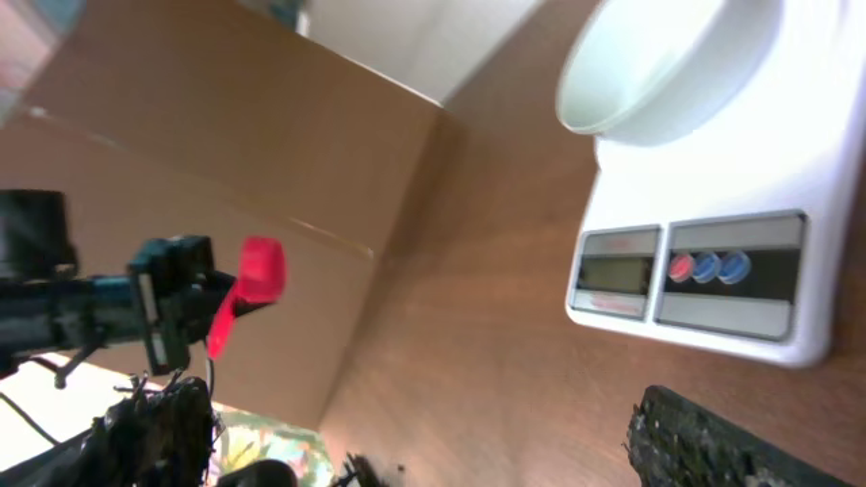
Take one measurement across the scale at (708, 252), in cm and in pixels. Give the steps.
Real span ≈ 14.9 cm
Edge pixels: (595, 144), (855, 189)
Span in pixels = √((855 - 595)² + (189 - 144)²) = 264 px
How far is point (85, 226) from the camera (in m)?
0.850
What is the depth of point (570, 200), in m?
0.389
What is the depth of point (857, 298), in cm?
17.2
